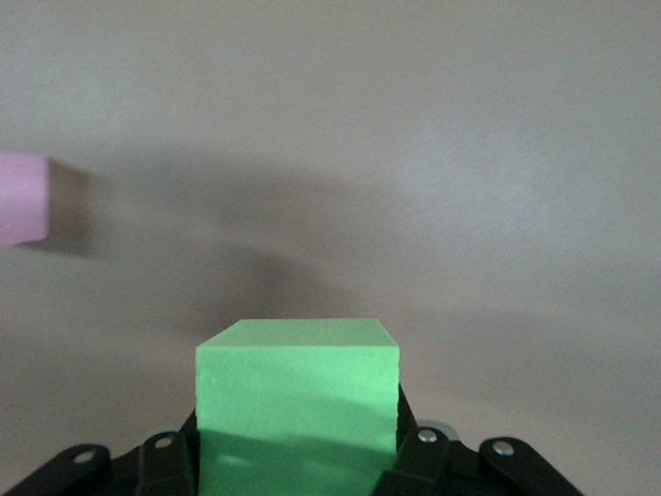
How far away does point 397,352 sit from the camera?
11.2cm

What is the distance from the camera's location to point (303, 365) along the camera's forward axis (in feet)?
0.364

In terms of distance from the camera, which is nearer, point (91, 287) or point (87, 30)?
point (87, 30)

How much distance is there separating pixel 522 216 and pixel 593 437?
18.2 cm

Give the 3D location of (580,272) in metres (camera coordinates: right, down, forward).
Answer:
(0.177, 0.016, 0.284)

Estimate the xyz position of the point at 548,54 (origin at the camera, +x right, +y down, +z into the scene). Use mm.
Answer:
(143, -129, 262)

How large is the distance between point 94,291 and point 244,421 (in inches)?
10.18

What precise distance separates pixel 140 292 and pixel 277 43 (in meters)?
0.211

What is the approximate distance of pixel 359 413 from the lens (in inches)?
4.39

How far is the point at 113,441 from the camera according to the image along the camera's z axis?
1.092ft

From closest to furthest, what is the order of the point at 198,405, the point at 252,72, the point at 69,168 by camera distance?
1. the point at 198,405
2. the point at 252,72
3. the point at 69,168

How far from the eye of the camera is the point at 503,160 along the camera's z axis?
0.903 ft

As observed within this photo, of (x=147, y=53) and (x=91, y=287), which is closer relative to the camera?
(x=147, y=53)

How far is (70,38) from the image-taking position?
28.2 centimetres

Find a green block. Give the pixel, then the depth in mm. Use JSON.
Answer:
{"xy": [297, 403], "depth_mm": 111}

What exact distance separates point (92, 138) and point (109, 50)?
0.064 meters

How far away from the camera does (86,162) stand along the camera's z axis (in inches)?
11.66

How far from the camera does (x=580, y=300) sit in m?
0.287
